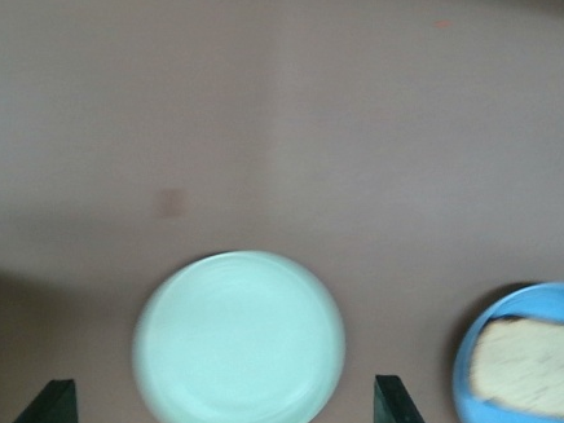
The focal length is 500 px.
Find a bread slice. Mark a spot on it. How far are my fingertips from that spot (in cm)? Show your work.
Where the fingertips would meet: at (228, 389), depth ≈ 16.4 cm
Bread slice: at (531, 365), depth ≈ 52.6 cm
Ahead = object depth − fingertip depth = 52.6 − 16.4 = 36.2 cm
Right of the fingertips ≈ 29.7 cm
Down from the fingertips ≈ 11.3 cm
Total distance = √(ahead² + right² + down²) = √(36.2² + 29.7² + 11.3²) = 48.2 cm
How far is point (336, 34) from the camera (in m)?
0.527
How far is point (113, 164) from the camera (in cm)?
51.3
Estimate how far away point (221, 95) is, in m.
0.520
